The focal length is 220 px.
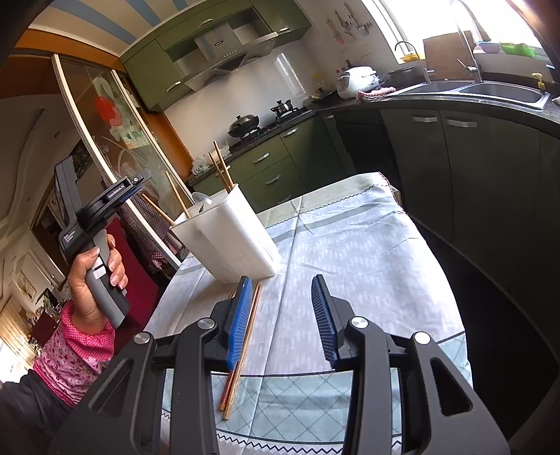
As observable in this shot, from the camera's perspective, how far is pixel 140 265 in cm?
121.0

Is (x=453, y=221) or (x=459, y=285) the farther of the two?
(x=453, y=221)

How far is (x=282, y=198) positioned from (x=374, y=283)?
172.8 centimetres

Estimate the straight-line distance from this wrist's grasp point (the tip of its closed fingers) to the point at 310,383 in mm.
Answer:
142

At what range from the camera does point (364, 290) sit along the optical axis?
0.250 meters

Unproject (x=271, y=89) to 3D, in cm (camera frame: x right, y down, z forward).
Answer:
(-7.1, -148.5, 191.2)

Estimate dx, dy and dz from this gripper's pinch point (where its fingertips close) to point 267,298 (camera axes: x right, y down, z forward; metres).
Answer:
(-0.017, 0.068, 0.199)

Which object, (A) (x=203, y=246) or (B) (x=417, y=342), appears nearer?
(B) (x=417, y=342)

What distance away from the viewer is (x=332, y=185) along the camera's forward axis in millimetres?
521

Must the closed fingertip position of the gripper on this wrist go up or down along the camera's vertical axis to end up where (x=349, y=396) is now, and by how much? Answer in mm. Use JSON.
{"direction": "down", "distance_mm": 124}

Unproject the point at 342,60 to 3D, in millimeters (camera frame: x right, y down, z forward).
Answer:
(583, -1561, 1445)

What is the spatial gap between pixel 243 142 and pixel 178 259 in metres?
1.210

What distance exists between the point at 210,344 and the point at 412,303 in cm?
22.0

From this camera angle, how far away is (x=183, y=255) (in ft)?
3.843

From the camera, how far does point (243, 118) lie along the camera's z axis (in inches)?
68.44

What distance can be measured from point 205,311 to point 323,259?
0.787 feet

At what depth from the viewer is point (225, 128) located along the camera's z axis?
203.2cm

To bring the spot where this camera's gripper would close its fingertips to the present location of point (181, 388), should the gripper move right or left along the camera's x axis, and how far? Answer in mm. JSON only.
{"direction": "left", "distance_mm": 30}

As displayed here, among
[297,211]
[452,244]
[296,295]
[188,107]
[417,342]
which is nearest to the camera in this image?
[417,342]

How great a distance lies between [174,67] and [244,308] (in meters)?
2.152

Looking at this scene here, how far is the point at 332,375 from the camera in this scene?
18.4cm

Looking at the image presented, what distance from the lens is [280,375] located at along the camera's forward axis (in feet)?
0.690

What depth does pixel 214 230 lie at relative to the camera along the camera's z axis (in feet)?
1.043

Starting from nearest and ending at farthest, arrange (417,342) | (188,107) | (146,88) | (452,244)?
(417,342)
(452,244)
(146,88)
(188,107)

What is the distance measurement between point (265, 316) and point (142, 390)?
0.877 feet

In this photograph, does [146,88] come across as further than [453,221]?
Yes

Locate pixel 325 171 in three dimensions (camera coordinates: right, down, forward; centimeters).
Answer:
(42.7, -53.9, 187.7)
